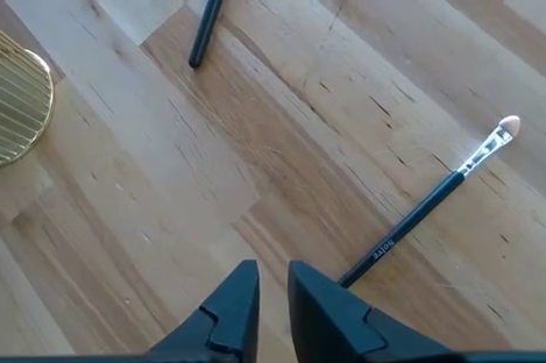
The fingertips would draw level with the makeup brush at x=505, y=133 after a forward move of 8.6 centimeters.
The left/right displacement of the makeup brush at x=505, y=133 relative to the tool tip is 11.5 centimeters to the right.
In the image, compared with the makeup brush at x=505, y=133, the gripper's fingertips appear lower.
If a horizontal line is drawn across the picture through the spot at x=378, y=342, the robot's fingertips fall above it.
